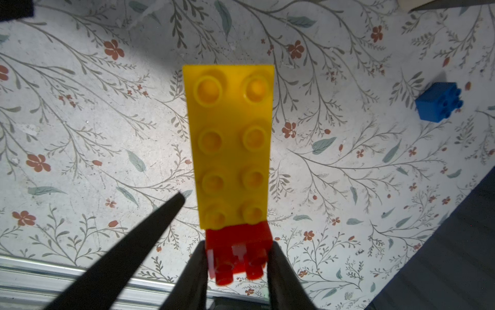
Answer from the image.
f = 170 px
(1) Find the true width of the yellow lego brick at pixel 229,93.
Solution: 3.3 cm
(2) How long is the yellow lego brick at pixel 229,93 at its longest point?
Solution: 6.5 cm
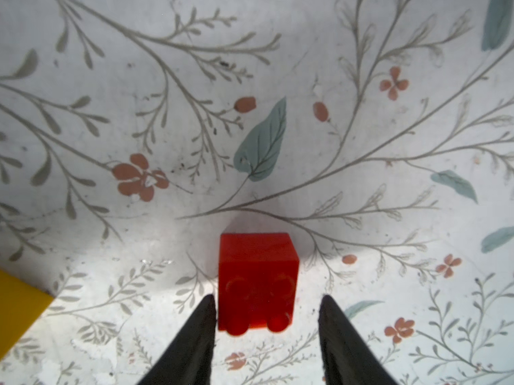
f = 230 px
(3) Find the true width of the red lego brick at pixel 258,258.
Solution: 2.9 cm
